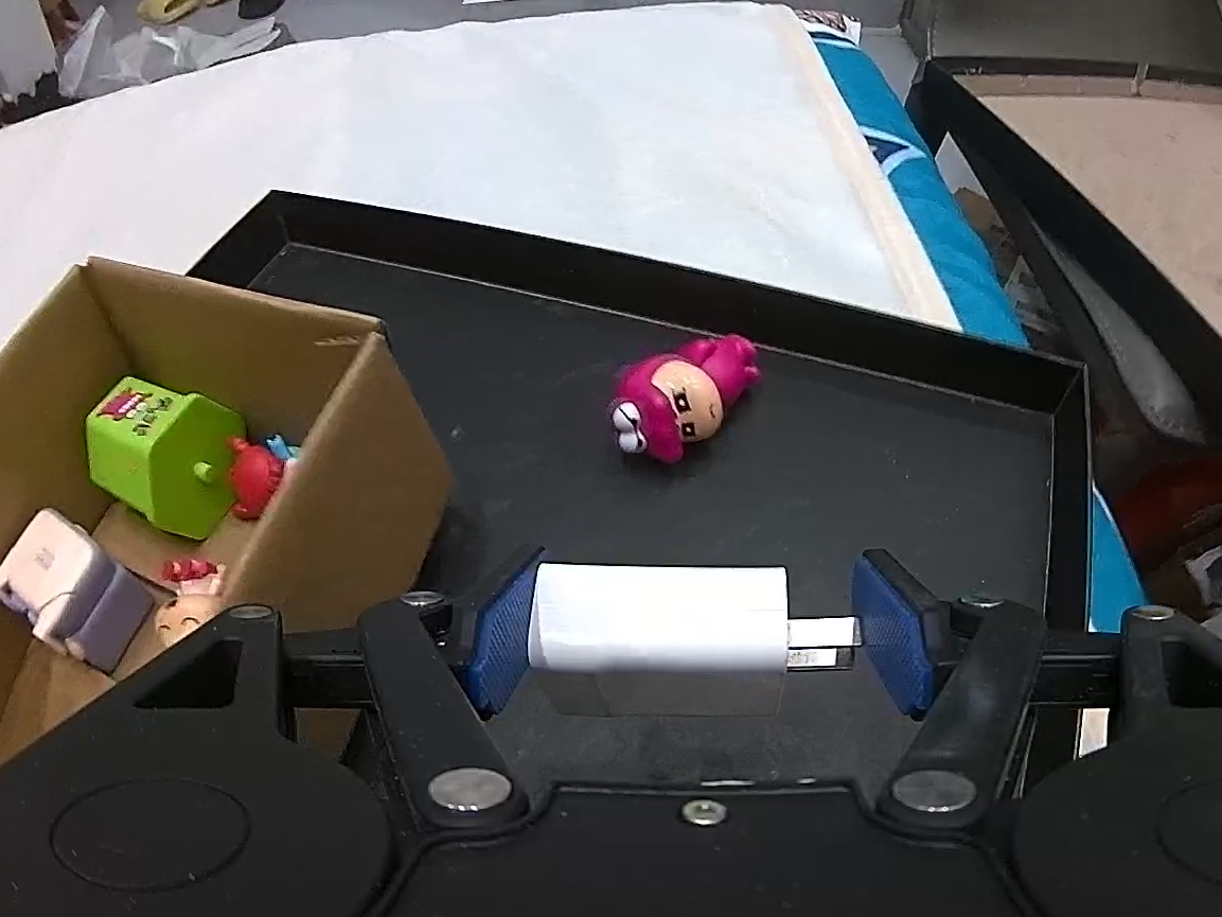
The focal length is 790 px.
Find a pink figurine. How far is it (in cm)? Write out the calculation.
Pixel: (672, 402)
Endpoints: (656, 356), (714, 434)
Apparent size = √((714 − 656)² + (434 − 356)²) = 97 px
Actual size ≈ 3.7 cm
Depth = focal length × actual size ÷ apparent size = 790 × 3.7 ÷ 97 = 30.1 cm
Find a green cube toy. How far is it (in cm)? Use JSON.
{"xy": [160, 455], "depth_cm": 23.2}
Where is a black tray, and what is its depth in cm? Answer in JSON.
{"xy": [932, 444], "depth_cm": 32.3}
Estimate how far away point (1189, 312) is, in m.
0.357
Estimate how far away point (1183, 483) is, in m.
0.498
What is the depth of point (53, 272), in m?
0.367
